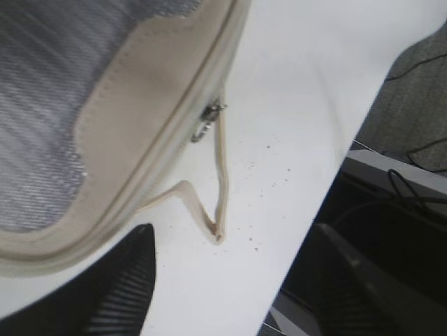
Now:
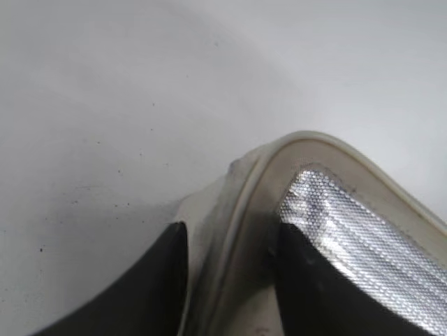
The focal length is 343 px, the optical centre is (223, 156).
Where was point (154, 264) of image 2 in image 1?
on the gripper
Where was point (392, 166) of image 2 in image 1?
out of view
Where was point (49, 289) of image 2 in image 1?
out of view
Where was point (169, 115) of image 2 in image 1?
out of view
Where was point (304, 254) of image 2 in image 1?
on the gripper
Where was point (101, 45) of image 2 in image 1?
out of view
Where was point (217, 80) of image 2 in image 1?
out of view
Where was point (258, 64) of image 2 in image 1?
out of view
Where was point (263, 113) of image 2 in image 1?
out of view
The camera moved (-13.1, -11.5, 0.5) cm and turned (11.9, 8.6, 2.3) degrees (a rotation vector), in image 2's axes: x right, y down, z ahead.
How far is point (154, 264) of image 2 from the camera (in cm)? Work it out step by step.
In image 1: it moves with the camera, so can't triangulate
Depth ≈ 8.9 cm
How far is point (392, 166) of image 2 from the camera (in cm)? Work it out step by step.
In image 1: out of view, so can't triangulate
Depth ≈ 29.9 cm
